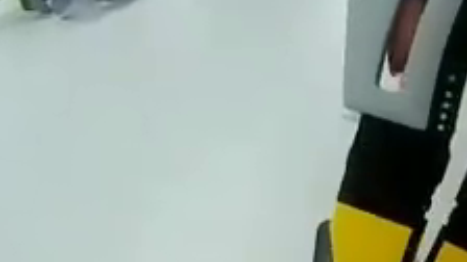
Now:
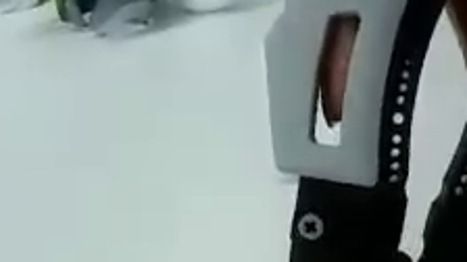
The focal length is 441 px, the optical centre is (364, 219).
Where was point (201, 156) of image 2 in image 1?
[178, 134]
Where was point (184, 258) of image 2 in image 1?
[171, 245]
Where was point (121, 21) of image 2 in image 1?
[86, 1]
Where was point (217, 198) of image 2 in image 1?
[198, 176]
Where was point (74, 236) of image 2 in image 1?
[60, 236]
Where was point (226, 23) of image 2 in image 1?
out of view
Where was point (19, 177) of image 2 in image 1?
[0, 182]
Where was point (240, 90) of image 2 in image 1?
[212, 57]
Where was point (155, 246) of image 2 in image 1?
[141, 235]
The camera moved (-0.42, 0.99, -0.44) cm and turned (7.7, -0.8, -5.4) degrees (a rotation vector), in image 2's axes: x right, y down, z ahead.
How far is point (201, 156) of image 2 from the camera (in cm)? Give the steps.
Match in image 1: (178, 134)
Lens distortion: too large to triangulate
Estimated depth ≈ 25.0 cm
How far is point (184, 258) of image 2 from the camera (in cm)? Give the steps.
Match in image 1: (171, 245)
Lens distortion: too large to triangulate
Estimated depth ≈ 18.0 cm
